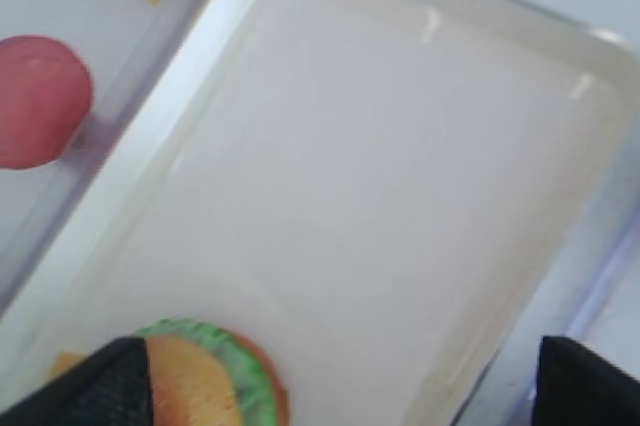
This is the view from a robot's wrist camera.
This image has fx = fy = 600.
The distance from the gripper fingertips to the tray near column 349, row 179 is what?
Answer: around 23.1 cm
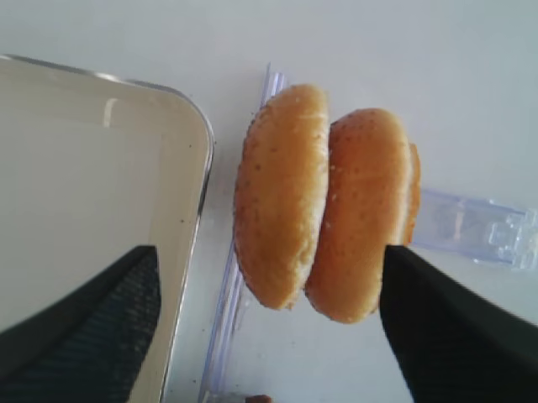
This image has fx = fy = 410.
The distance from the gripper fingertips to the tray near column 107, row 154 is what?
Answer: around 15.3 cm
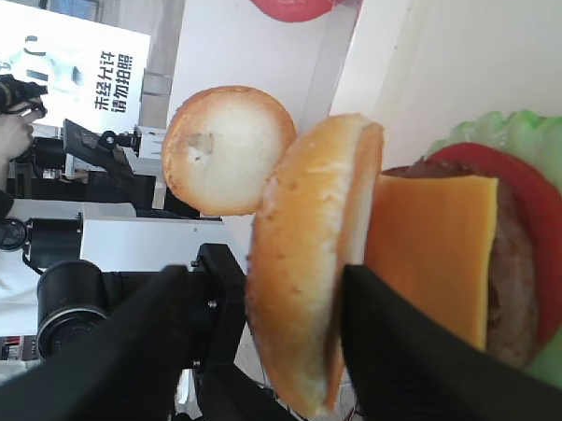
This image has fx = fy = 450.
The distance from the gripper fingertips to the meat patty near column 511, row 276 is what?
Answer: around 7.0 cm
